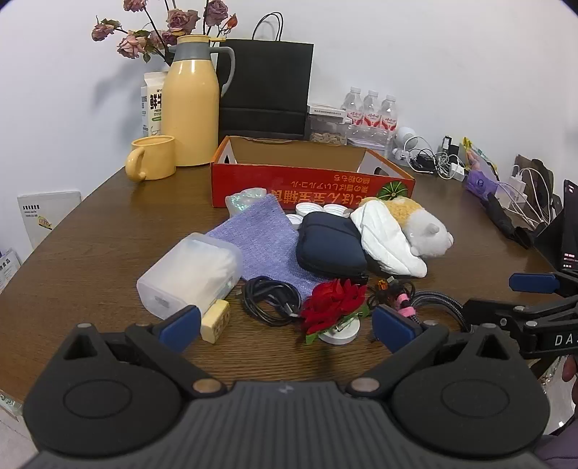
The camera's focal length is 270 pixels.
distance from the red flower at (332, 299) to the yellow thermos at (192, 105), in inches? No need to be exact. around 20in
distance from the red cardboard box at (311, 188) to the purple cloth at (267, 238), in inches? No need to be exact. around 5in
distance from point (257, 255) to the navy pouch at (329, 249), in inches? No need to be exact. around 3in
distance from the plush toy at (419, 227) to point (188, 100), in inches? No need to be exact. around 20in
